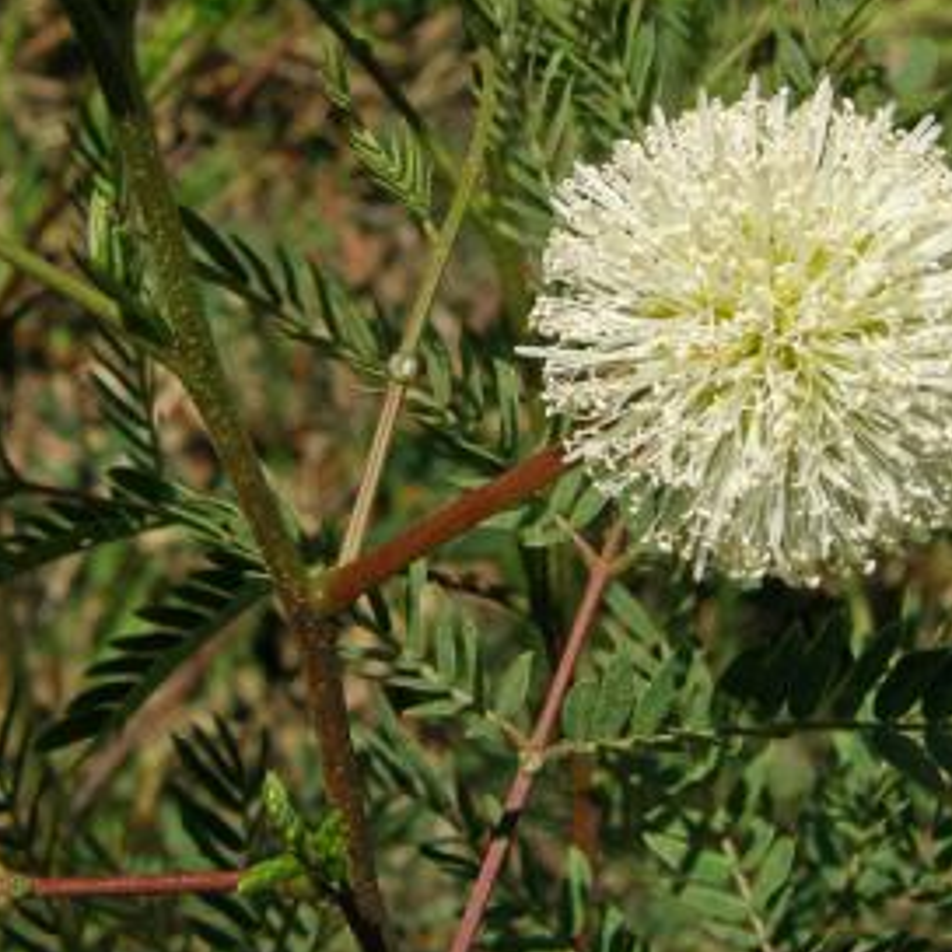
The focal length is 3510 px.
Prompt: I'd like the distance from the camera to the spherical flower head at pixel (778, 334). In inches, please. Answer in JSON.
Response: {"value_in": 7.2}

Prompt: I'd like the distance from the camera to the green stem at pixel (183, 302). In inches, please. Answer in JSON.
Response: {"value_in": 6.5}

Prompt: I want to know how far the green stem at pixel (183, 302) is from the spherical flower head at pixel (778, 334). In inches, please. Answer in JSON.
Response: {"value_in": 1.3}

